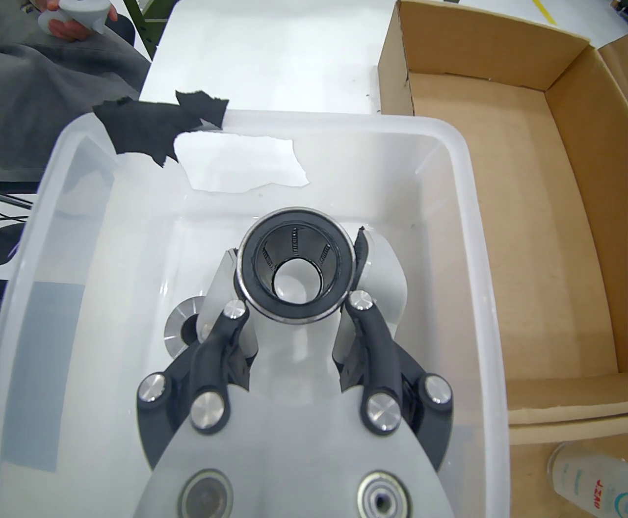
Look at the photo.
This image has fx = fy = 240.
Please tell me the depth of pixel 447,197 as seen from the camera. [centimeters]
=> 10.8 centimeters
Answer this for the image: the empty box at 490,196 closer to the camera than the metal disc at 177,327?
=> no
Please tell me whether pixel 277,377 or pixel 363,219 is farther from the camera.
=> pixel 363,219
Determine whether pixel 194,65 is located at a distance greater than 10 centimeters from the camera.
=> yes
